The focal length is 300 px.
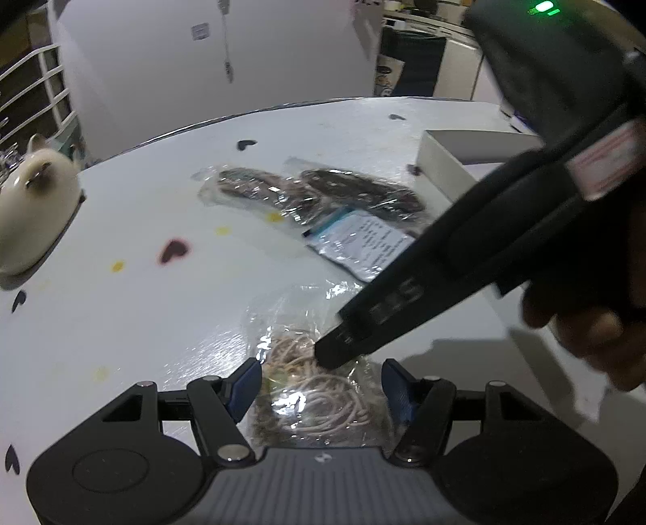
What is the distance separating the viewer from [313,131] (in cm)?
38.7

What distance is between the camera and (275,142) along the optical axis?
36.5 centimetres

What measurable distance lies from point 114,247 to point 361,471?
312 mm

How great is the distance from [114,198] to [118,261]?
12.7cm

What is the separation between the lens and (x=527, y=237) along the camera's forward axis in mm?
60

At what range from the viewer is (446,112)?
1.572 ft

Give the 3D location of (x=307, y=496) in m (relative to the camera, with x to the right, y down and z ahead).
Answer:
(-0.003, 0.037, 0.046)

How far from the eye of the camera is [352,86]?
3.316 feet

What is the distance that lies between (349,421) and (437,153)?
293mm

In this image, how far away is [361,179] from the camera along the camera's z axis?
26.6cm

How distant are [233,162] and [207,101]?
781 millimetres

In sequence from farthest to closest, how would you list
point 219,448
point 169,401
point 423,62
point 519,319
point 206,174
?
1. point 423,62
2. point 206,174
3. point 519,319
4. point 169,401
5. point 219,448

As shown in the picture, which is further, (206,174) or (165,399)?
(206,174)

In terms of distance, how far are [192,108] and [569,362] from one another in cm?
117.7

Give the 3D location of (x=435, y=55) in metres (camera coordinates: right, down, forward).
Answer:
(0.537, -1.135, 1.008)

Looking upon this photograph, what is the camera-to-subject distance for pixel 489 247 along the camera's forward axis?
68 mm

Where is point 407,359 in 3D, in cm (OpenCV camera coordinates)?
(6.0, 4.5, 20.3)

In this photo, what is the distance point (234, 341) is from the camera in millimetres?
207

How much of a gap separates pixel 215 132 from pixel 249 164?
0.13 metres

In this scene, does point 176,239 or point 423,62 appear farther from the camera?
point 423,62

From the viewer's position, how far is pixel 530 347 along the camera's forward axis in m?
0.21

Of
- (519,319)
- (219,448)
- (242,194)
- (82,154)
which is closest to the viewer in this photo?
(219,448)
